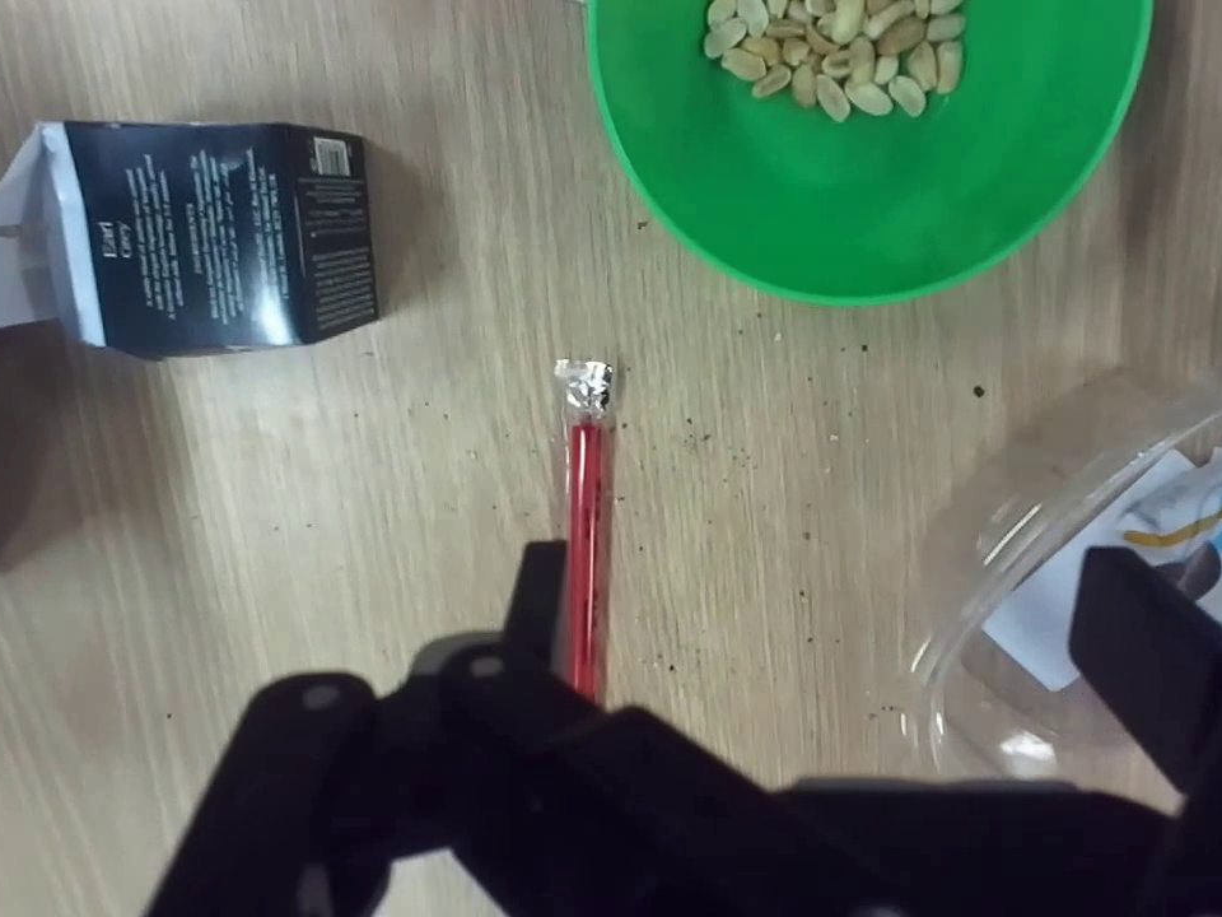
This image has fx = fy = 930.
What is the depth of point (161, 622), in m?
0.41
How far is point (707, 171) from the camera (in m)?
0.31
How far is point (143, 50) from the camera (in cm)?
33.5
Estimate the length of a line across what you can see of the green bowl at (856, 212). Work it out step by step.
True size ~ 14.2 cm
Edges: (618, 152), (1104, 152)
Apparent size = 1104 - 618 = 486 px
